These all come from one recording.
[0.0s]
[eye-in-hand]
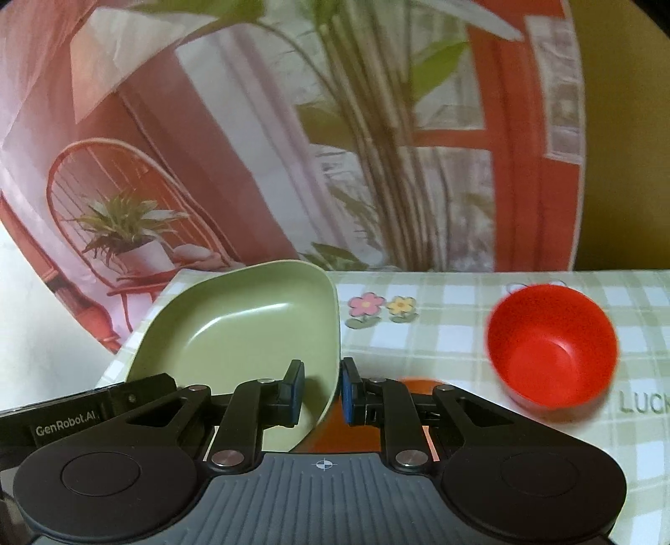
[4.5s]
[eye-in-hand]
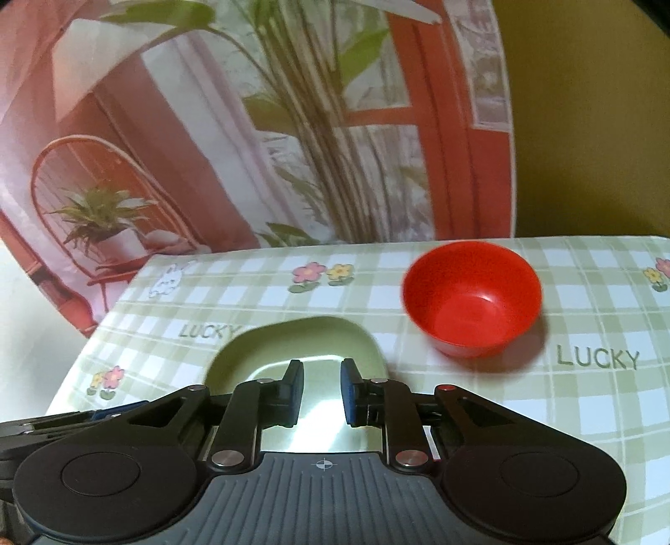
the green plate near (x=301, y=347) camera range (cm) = 25
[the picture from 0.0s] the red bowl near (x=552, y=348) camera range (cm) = 22
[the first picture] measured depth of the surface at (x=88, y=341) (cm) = 93
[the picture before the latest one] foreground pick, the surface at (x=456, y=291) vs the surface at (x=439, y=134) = surface at (x=439, y=134)
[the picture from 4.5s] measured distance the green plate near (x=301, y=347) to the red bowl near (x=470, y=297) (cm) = 16
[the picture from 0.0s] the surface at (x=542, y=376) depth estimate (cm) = 21
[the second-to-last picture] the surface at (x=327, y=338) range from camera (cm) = 17
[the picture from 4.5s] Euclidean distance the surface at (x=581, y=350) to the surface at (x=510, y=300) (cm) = 8
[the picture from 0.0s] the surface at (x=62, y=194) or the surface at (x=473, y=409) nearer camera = surface at (x=473, y=409)
